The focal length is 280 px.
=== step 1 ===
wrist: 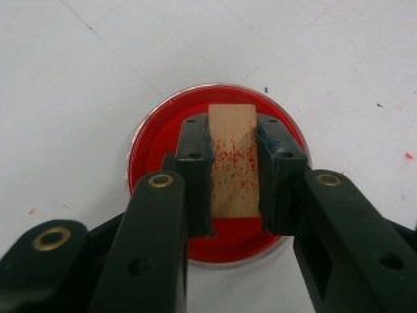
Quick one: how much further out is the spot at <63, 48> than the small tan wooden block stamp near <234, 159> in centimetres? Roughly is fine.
Just about 5 cm.
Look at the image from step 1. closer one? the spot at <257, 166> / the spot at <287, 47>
I'd say the spot at <257, 166>.
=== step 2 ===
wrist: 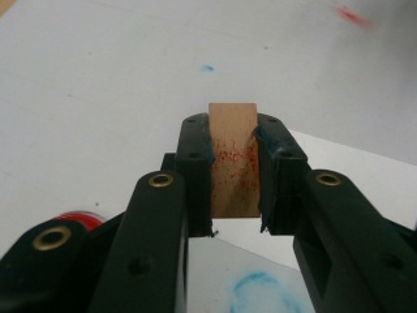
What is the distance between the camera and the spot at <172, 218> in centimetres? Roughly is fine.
I'd estimate 6 cm.
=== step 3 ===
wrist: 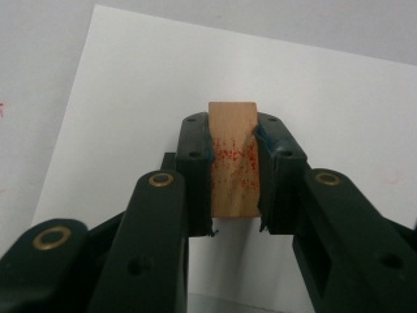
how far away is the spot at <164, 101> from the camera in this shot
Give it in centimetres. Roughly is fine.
Close to 11 cm.
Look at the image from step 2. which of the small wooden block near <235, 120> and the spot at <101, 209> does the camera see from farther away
I think the spot at <101, 209>.
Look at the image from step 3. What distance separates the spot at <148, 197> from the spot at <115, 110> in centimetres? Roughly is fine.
Roughly 5 cm.
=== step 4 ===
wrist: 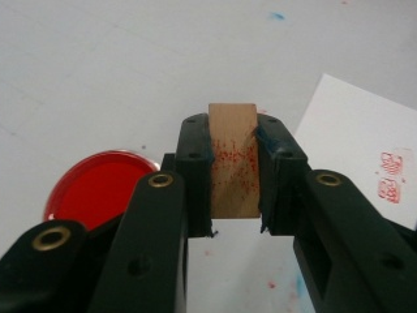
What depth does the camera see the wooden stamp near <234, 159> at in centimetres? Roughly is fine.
It's 10 cm away.
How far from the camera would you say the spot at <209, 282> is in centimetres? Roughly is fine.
The depth is 16 cm.
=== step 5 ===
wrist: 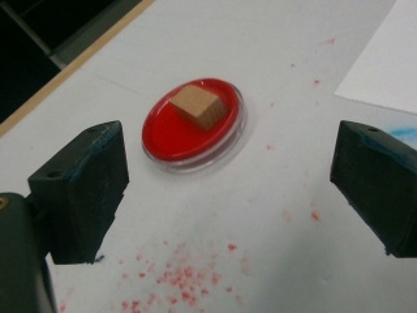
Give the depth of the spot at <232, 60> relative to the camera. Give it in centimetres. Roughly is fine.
Estimated at 24 cm.
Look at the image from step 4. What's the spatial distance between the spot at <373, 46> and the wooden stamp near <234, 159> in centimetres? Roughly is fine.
The distance is about 19 cm.
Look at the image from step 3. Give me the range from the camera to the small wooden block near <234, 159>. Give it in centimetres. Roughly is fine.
The small wooden block near <234, 159> sits about 10 cm away.
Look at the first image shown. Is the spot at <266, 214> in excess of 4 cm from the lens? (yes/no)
yes
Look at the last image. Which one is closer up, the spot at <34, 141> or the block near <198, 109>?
Pretty sure it's the block near <198, 109>.
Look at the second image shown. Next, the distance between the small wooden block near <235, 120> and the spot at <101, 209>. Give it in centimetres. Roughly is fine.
Roughly 16 cm.
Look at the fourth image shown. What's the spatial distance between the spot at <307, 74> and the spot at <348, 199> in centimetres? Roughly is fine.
~16 cm
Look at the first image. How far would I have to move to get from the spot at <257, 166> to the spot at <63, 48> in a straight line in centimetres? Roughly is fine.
~12 cm
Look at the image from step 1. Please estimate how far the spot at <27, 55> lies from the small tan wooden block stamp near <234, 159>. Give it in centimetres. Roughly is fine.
Best guess: 13 cm.
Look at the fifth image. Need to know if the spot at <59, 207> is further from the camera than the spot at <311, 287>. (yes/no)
no
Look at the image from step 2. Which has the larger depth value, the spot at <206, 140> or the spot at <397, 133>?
The spot at <397, 133> is more distant.
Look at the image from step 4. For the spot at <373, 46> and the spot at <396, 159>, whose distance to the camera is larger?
the spot at <373, 46>
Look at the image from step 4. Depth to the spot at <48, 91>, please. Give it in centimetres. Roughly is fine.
22 cm or so.
